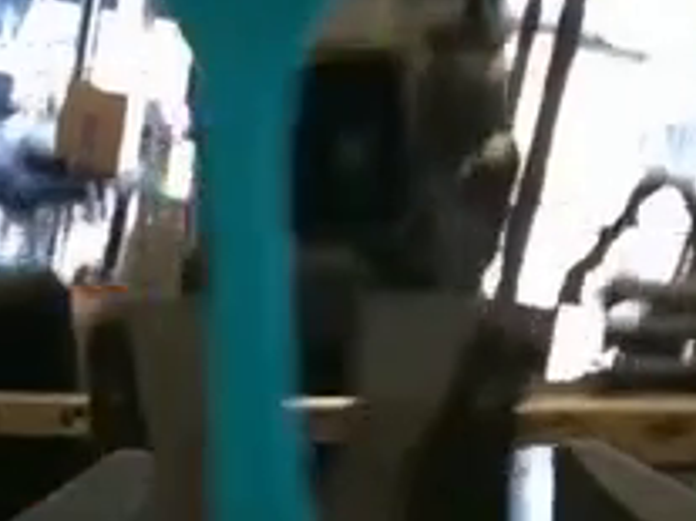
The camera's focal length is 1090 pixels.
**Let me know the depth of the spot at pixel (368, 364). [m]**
0.197 metres

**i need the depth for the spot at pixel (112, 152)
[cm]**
377.3 centimetres

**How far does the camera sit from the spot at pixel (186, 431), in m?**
0.184 metres

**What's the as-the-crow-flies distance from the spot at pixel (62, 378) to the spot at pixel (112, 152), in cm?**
364.4 centimetres

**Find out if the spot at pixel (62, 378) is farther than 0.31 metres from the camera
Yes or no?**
No

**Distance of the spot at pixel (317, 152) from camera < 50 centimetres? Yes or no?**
Yes

